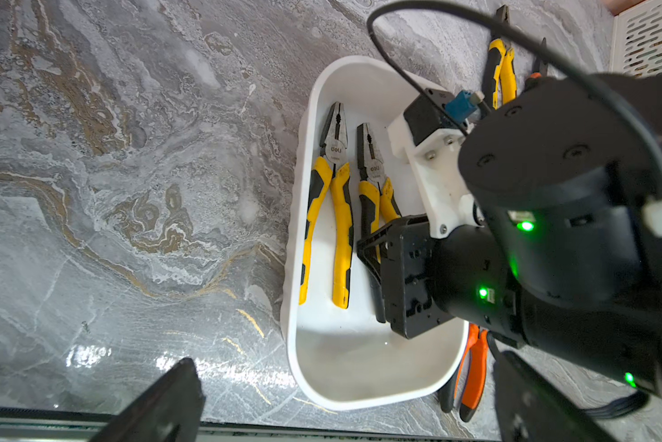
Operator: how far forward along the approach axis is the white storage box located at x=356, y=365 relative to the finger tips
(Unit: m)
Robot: The along-axis distance from the fingertips to the white storage box works out to 0.106 m.
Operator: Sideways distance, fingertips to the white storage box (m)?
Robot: To line the gripper up with the white storage box, it needs to move 0.008 m right.
